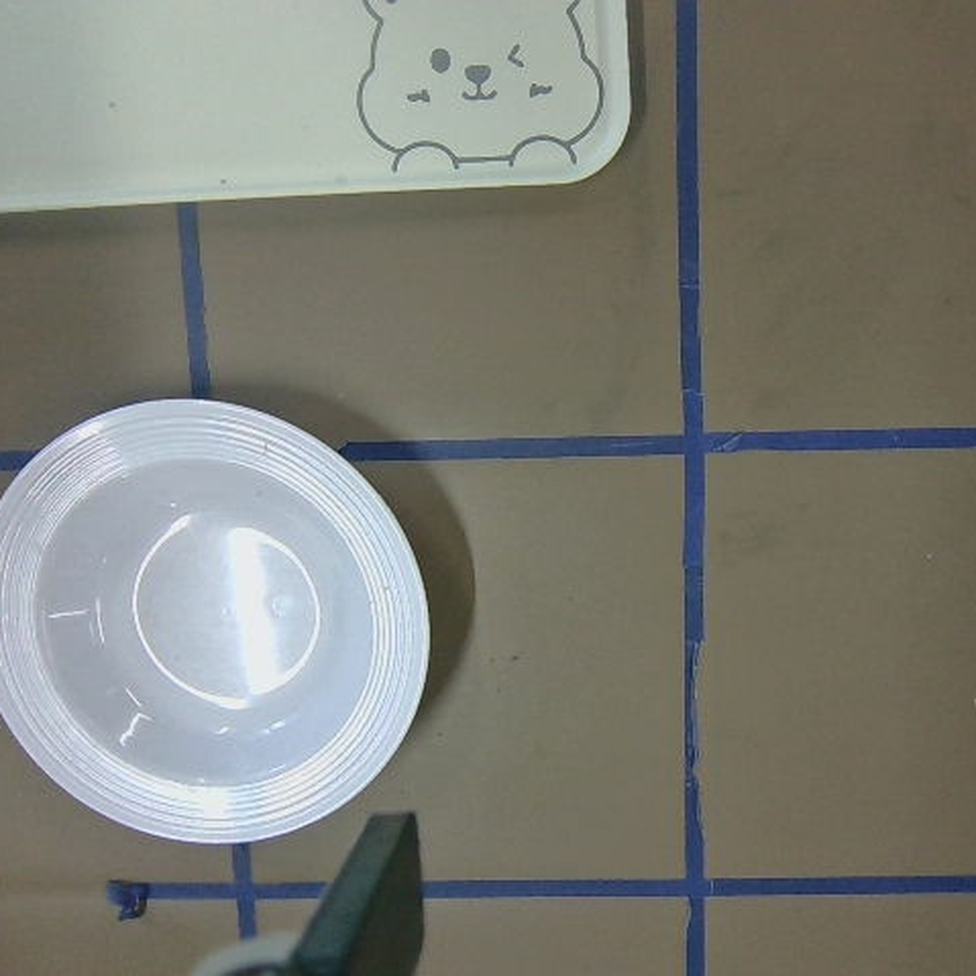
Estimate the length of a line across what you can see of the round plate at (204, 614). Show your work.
Physical size ~ 22.2 cm
Opposite edges: (201, 402), (201, 840)
Size in pixels = 840 - 402 = 438 px
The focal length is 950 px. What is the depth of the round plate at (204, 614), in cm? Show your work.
Depth = focal length * physical size / size in pixels = 950 * 22.2 / 438 = 48.2 cm
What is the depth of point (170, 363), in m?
0.475
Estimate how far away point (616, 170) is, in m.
0.454
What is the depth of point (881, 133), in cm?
44.9
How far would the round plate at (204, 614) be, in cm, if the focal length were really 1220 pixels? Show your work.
Depth = focal length * physical size / size in pixels = 1220 * 22.2 / 438 = 61.8 cm
